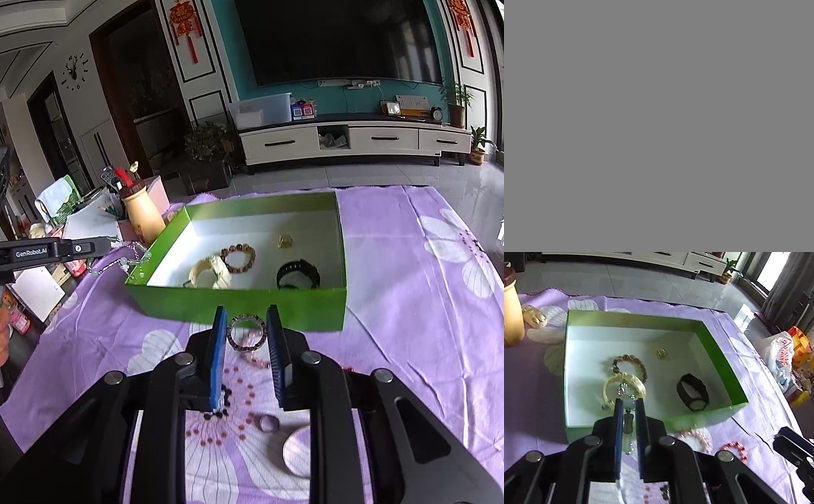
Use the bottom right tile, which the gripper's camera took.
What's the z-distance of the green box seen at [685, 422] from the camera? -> About 253 mm.
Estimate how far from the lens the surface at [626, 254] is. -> About 1494 mm.
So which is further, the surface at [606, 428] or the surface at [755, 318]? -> The surface at [755, 318].
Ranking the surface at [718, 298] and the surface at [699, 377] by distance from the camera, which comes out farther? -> The surface at [718, 298].
